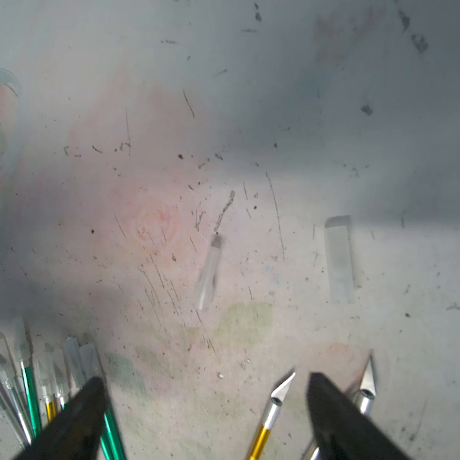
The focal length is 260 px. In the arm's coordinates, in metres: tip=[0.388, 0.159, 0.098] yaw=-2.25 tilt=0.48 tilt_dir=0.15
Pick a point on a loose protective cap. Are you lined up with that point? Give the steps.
Loose protective cap: at (210, 275)
Where the gripper would land: (247, 300)
Error right in the picture ≈ -0.027 m
Error up in the picture ≈ 0.013 m
Picture right, in the arm's axes = (cos(yaw), sin(yaw)) = (cos(-2.25), sin(-2.25)) = (-0.628, -0.778)
Picture up, in the arm's axes = (-sin(yaw), cos(yaw)) = (0.778, -0.628)
Move = error right · picture right + error up · picture up = -0.027 · (-0.628, -0.778) + 0.013 · (0.778, -0.628) = (0.027, 0.013) m
Target = tip + move = (0.388, 0.159) + (0.027, 0.013) = (0.415, 0.172) m
Distance to move = √(0.027² + 0.013²) = 0.030 m
Lined up (within 0.02 m)? 0.030 ≥ 0.02, so no
